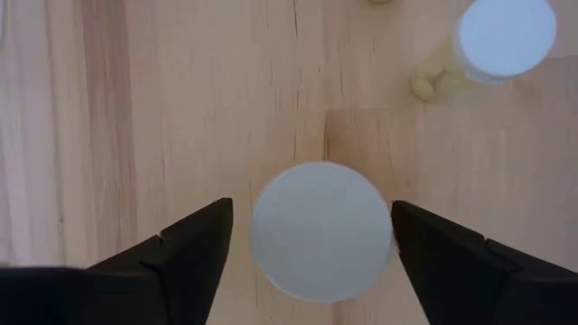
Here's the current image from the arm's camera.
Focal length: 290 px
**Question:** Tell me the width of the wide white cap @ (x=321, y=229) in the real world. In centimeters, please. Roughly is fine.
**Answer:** 4 cm

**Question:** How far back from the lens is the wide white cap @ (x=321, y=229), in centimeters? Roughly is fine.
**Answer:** 9 cm

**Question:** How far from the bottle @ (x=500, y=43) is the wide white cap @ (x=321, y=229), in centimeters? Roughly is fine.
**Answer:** 8 cm

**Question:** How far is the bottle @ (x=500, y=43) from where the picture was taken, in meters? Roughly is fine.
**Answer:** 0.09 m

